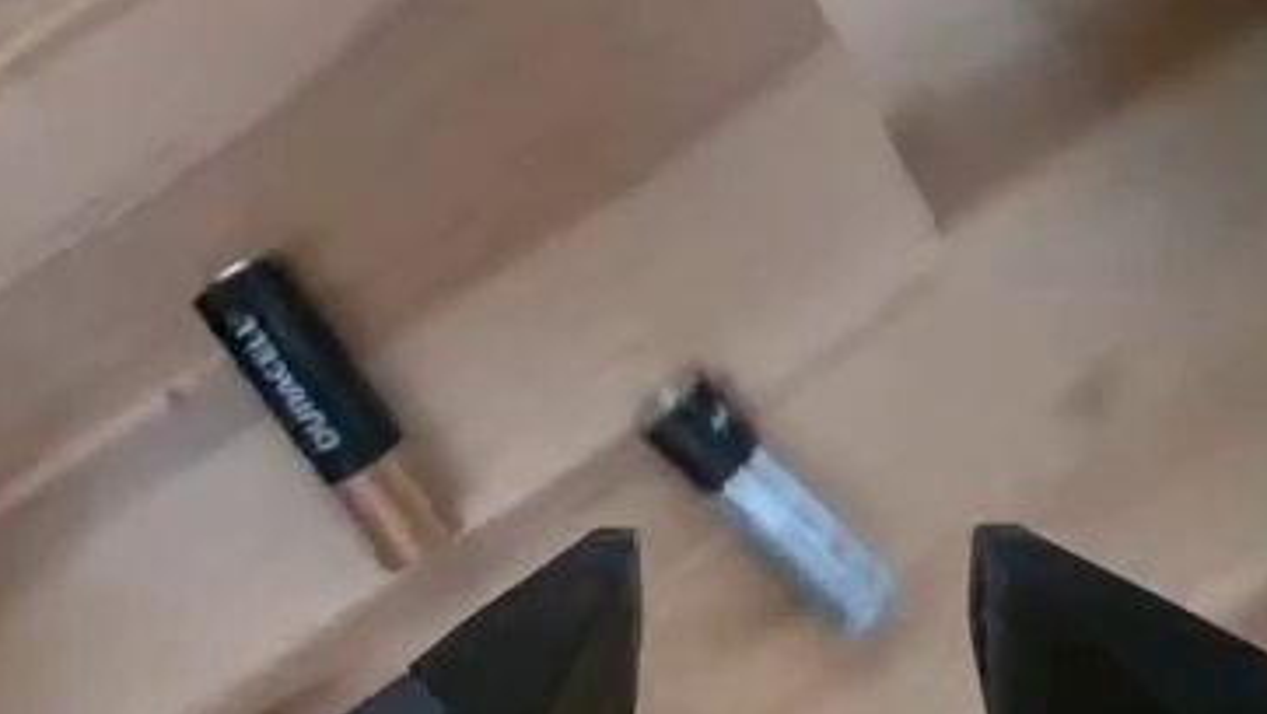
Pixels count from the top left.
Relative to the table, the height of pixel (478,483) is 0 mm.
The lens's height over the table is 179 mm.
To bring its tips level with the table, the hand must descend 81 mm.
